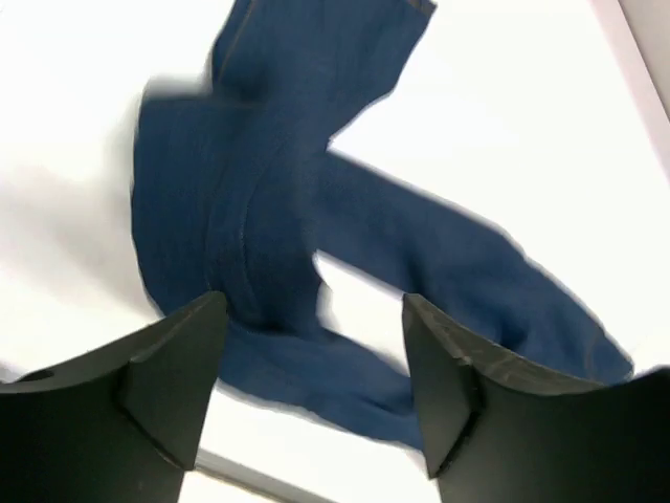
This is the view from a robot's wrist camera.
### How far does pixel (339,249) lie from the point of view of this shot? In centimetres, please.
42.4 cm.

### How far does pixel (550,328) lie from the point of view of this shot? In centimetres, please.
52.0 cm.

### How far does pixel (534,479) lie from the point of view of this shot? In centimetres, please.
6.1 cm.

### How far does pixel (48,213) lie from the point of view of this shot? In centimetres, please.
34.3 cm.

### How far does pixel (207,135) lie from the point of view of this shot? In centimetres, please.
33.4 cm.

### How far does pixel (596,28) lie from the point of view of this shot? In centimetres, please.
45.7 cm.

